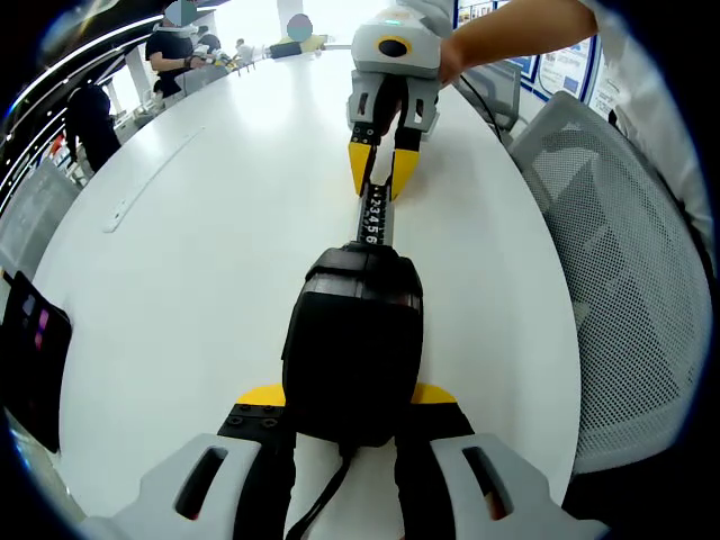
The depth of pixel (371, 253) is 8 centimetres.
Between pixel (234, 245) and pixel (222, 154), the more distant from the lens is pixel (222, 154).
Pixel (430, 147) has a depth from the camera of 28 centimetres.
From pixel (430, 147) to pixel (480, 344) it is 26 centimetres.
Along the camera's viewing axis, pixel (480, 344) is 15 centimetres out.
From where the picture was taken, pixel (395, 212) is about 21 centimetres away.
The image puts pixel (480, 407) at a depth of 12 centimetres.
